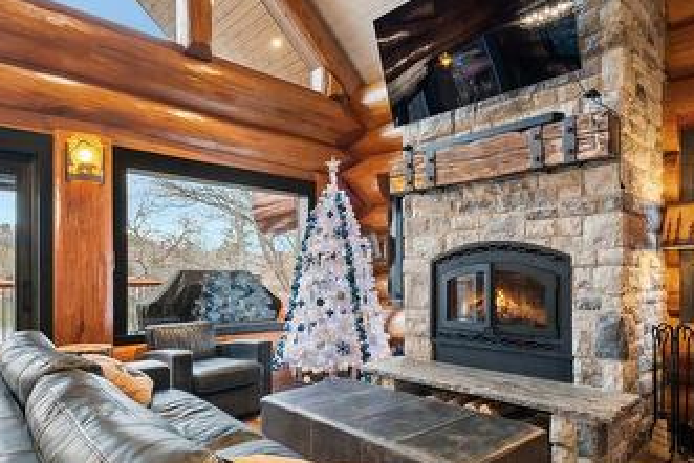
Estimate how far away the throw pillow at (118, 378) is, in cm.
248.4
